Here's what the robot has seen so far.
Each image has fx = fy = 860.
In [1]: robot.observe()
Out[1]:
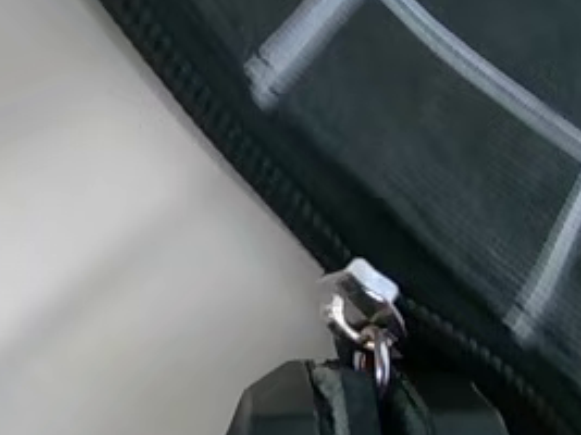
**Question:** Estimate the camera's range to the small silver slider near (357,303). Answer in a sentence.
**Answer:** Looking through the camera, the small silver slider near (357,303) is about 3.5 inches away.

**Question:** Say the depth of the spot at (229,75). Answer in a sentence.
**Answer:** The distance from the camera to the spot at (229,75) is 4.3 inches.

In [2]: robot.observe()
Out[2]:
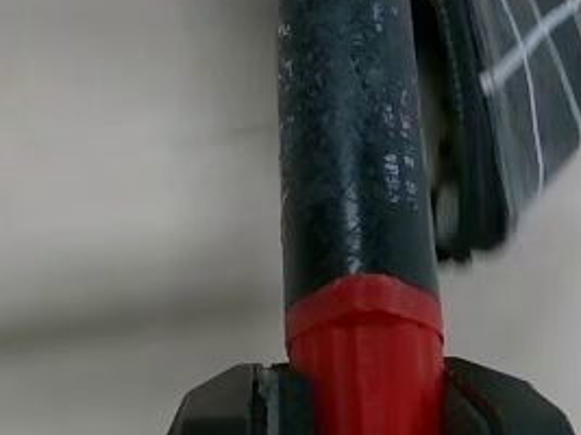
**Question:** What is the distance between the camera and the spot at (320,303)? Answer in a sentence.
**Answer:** The spot at (320,303) appears at a camera distance of 3.5 inches.

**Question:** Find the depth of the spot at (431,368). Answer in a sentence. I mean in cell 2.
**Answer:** The spot at (431,368) lies at roughly 3.4 inches from the camera.

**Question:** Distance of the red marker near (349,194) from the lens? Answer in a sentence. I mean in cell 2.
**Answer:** The picture puts the red marker near (349,194) at a depth of 3.8 inches.

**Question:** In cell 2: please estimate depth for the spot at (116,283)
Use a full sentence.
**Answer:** The distance between the camera and the spot at (116,283) comes out to 6.3 inches.

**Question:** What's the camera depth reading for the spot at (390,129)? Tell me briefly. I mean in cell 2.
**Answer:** The spot at (390,129) is at a depth of 4.1 inches.

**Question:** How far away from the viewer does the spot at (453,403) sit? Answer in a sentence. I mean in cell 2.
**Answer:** The picture puts the spot at (453,403) at a depth of 3.3 inches.

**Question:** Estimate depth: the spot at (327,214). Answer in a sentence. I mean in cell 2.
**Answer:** From where the picture was taken, the spot at (327,214) is about 3.8 inches away.

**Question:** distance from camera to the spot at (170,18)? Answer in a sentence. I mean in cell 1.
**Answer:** The spot at (170,18) appears at a camera distance of 4.4 inches.

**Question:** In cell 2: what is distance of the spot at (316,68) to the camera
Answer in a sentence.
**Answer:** By my estimate, the spot at (316,68) is 4.3 inches from the camera.

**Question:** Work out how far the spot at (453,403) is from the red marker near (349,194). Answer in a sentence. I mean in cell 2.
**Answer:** The spot at (453,403) and the red marker near (349,194) sit about 1.1 inches from each other.

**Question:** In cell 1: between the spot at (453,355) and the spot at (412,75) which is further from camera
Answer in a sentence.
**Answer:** Comparing how far the spot at (453,355) and the spot at (412,75) are from the camera, the farther is the spot at (412,75).

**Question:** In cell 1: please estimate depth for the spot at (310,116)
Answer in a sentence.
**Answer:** Seen from the camera, the spot at (310,116) lies at a depth of 4.1 inches.

